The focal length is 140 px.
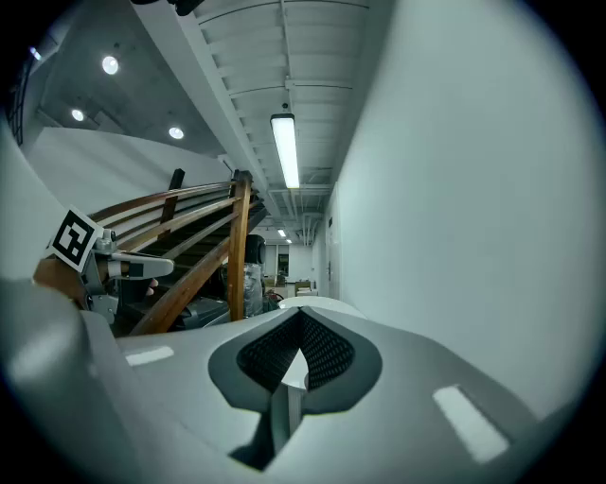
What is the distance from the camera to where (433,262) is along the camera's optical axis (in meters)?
0.35

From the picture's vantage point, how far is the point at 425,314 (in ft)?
1.17

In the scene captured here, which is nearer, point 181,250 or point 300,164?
point 181,250

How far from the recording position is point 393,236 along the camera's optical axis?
23.21 inches

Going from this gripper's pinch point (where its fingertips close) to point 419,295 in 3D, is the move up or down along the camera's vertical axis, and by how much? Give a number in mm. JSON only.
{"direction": "down", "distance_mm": 136}

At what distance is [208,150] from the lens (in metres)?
3.37

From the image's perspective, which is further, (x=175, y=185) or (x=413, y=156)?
(x=175, y=185)

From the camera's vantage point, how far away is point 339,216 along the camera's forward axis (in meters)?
1.58

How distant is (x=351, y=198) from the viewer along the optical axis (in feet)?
3.81

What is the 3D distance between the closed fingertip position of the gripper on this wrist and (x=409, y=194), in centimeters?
59.9

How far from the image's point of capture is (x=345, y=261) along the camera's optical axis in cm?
137.9

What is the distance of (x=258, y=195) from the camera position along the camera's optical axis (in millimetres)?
2387

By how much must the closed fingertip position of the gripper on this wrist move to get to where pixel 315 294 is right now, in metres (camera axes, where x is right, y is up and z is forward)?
(0.430, -1.556, 4.052)

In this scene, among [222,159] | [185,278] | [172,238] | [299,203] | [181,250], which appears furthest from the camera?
[222,159]

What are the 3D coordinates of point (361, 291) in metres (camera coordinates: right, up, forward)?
(0.425, -0.362, 0.953)

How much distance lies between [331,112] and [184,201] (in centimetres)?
262.3

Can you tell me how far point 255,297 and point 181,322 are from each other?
1305mm

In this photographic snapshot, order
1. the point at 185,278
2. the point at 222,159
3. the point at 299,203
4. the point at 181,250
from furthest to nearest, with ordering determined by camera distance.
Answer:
the point at 222,159, the point at 299,203, the point at 185,278, the point at 181,250

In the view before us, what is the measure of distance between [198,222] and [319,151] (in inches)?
90.02

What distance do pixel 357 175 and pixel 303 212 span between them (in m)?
2.07

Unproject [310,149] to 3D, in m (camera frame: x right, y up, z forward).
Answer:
(0.105, 1.145, 1.616)

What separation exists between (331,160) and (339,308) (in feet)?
5.90

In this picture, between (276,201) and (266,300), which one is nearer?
(266,300)

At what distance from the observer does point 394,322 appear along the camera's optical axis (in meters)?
0.52

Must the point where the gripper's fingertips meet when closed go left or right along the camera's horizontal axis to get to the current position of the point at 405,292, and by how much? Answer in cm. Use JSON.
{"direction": "right", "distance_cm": 42.1}

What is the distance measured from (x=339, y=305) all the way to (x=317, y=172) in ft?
6.08

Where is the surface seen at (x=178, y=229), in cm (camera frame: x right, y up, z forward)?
(-202.9, 19.8, 193.5)
